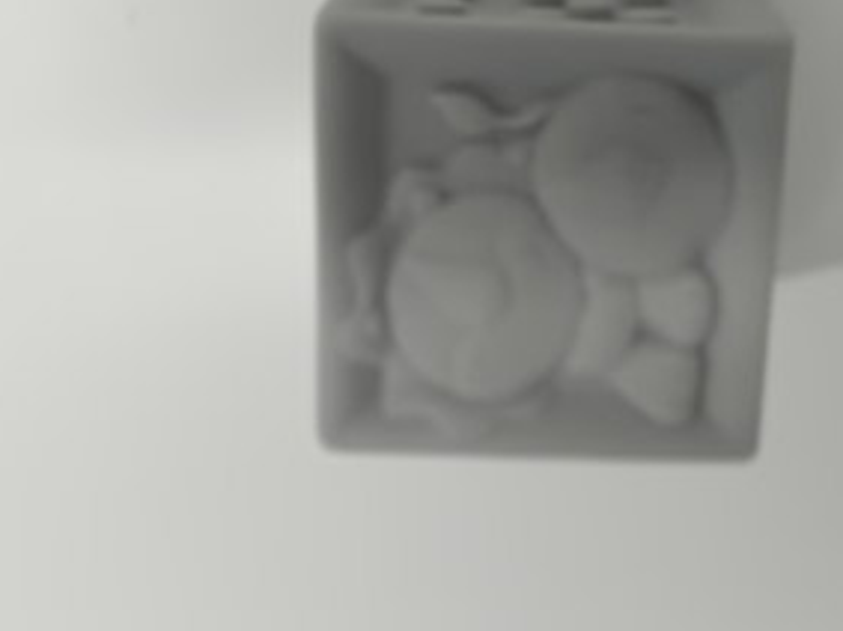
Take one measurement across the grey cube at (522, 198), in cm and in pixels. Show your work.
Physical size ≈ 5.3 cm
Edges: (320, 191), (779, 207)
Size in pixels = √((779 - 320)² + (207 - 191)²) = 459 px
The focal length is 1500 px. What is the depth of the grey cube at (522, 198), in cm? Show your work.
Depth = focal length · physical size / size in pixels = 1500 · 5.3 / 459 = 17.3 cm
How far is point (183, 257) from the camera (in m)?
0.232
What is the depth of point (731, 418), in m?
0.182
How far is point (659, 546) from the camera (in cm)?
24.6
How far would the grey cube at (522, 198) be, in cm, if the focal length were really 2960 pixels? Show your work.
Depth = focal length · physical size / size in pixels = 2960 · 5.3 / 459 = 34.2 cm
